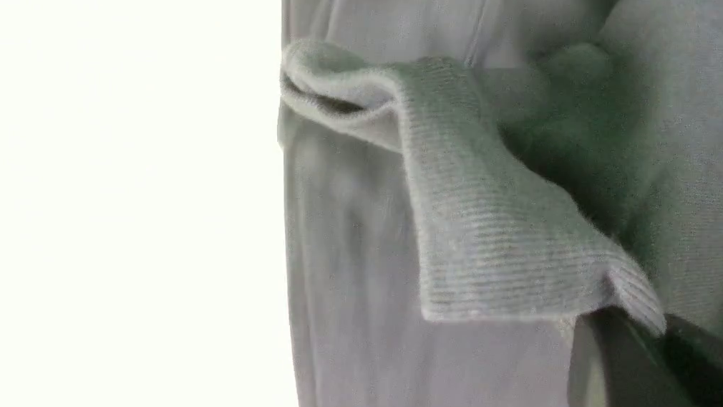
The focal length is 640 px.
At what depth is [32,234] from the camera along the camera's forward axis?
23.3 centimetres

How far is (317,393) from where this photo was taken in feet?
0.83

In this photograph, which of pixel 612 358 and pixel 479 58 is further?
pixel 479 58

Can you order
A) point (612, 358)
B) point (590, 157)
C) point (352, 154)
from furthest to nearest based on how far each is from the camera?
point (352, 154) → point (590, 157) → point (612, 358)

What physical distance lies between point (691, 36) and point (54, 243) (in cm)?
22.1

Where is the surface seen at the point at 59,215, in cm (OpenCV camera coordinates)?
(-10.5, 0.4, 23.1)

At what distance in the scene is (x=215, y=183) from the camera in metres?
0.23

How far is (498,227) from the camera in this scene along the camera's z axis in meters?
0.10

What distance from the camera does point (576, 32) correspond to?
0.682ft

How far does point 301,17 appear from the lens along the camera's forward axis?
0.21 m

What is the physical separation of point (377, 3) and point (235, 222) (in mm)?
91

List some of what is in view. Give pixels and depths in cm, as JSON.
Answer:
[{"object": "ribbed cuff", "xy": [495, 224], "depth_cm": 10.5}]

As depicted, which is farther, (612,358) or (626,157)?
(626,157)

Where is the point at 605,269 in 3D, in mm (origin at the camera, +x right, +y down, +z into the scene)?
(40, 11, 105)

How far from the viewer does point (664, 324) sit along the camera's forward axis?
0.10 metres

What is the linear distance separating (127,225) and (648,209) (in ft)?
0.57

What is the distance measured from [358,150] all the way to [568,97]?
0.07 m

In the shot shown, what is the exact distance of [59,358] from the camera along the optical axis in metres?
0.25
